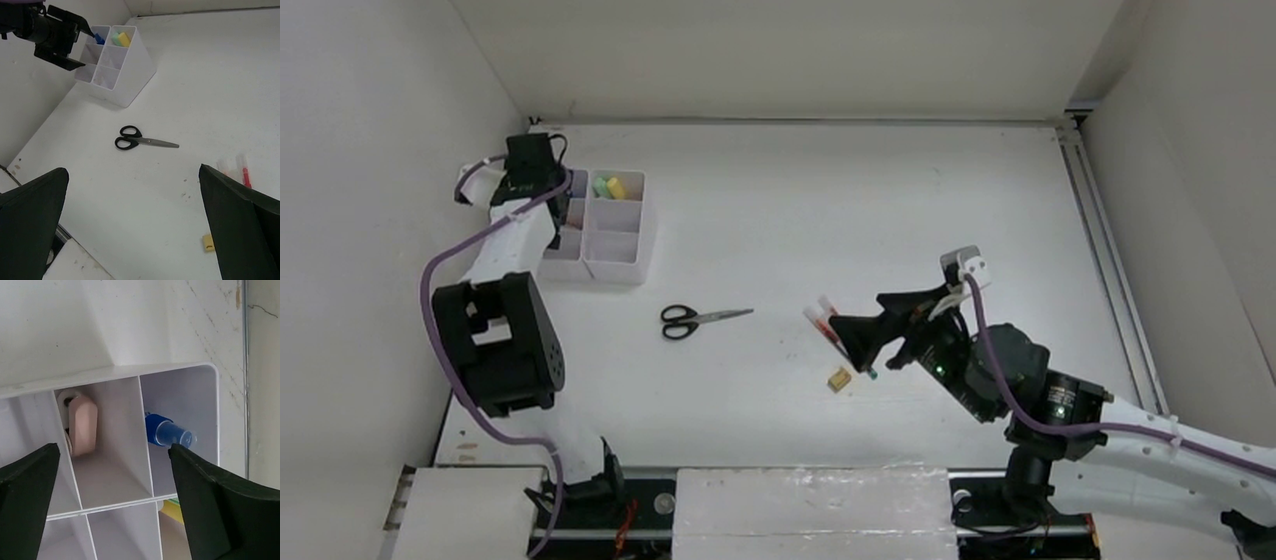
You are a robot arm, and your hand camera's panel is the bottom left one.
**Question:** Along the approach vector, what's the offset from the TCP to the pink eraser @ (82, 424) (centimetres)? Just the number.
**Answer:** 5.4

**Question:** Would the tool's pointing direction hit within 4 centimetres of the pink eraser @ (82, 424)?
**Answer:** No

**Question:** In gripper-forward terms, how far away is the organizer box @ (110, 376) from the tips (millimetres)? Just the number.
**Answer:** 36

